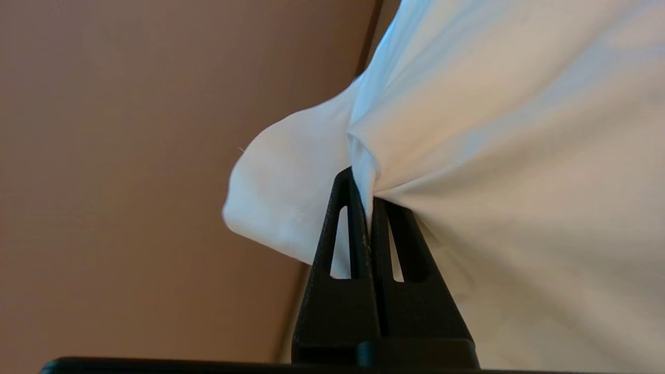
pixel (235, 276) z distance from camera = 39.1 inches
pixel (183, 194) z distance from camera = 34.0 inches
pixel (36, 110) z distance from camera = 24.8 inches
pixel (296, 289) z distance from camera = 47.0 inches
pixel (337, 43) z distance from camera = 54.3 inches
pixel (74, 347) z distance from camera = 26.5 inches
